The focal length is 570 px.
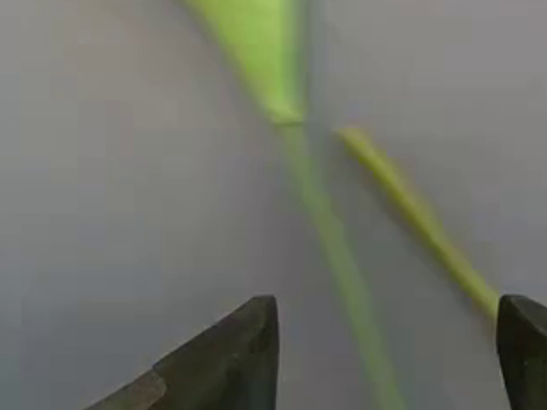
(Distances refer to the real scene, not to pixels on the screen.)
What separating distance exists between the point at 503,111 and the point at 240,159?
0.07 m

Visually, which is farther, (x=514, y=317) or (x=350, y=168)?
(x=350, y=168)

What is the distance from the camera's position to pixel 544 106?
5.57 inches

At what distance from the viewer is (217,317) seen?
0.16 meters

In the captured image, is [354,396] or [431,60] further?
[354,396]

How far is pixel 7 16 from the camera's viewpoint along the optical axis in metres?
0.14

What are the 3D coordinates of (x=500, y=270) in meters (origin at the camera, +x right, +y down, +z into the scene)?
(0.063, 0.018, 0.151)

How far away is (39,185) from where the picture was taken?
5.99 inches

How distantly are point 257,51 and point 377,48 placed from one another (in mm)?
29

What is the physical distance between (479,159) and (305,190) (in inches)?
1.83

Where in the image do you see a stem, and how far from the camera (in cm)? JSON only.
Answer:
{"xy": [340, 284], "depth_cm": 15.5}

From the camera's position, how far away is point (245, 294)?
0.511 ft

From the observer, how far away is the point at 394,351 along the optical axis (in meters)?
0.16

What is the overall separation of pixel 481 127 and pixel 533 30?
1.06 inches

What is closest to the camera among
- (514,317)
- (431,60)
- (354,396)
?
(514,317)

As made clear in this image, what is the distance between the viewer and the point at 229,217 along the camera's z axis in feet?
0.50

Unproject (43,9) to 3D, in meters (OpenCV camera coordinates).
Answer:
(-0.054, -0.046, 0.143)

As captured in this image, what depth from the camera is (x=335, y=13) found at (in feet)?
0.46
